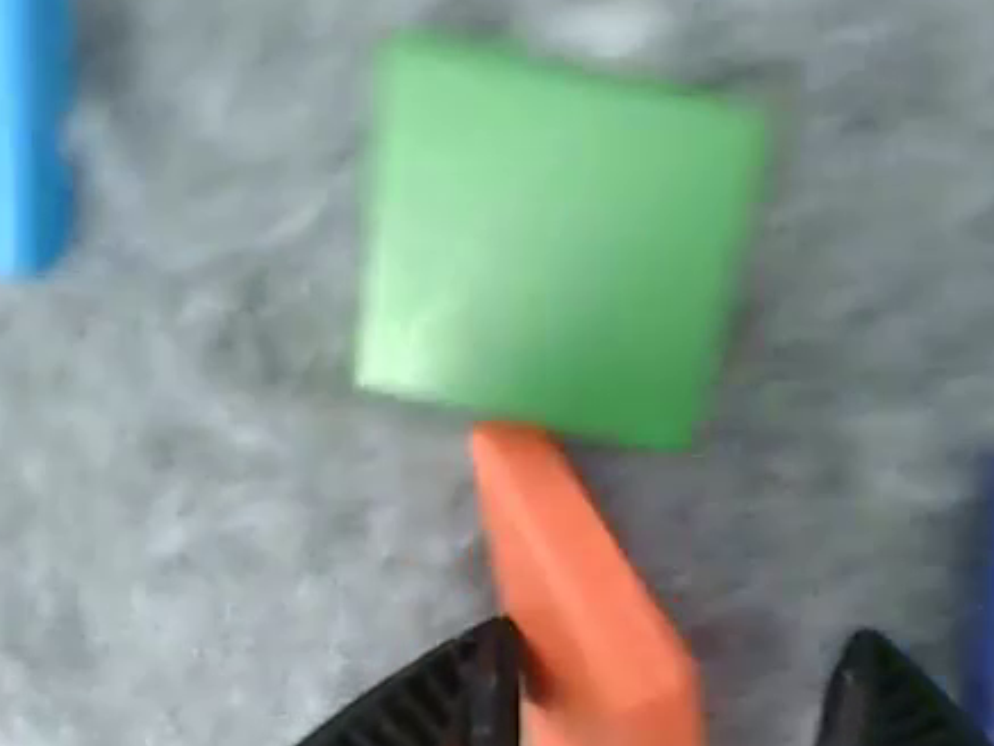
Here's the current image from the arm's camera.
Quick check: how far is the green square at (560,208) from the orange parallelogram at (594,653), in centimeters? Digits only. 4.2
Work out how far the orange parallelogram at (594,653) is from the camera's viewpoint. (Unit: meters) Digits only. 0.095
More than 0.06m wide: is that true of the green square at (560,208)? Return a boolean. False
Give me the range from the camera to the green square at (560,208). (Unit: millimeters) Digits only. 98
